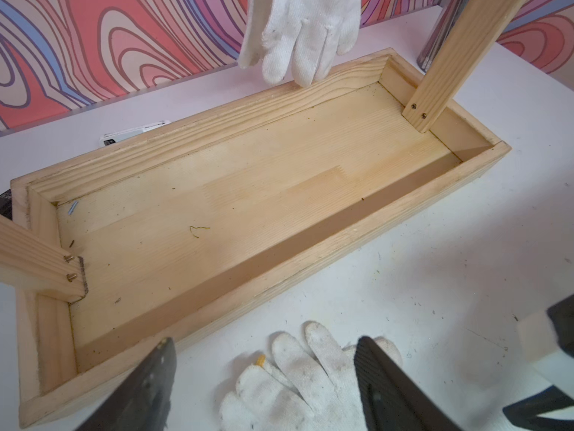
Between the spot at (16, 228) and the spot at (456, 349), the one that lies farther from the camera is the spot at (456, 349).
Relative to the camera, the spot at (174, 245) sits at a depth of 28.8 cm.
In the real scene, the spot at (535, 208) and the spot at (456, 349) are separated by 23.3 cm, point to point.
From the viewpoint, the spot at (482, 236) is farther than the spot at (510, 340) by approximately 5.6 cm.
Looking at the spot at (535, 208) and the spot at (12, 298), the one further back is the spot at (535, 208).
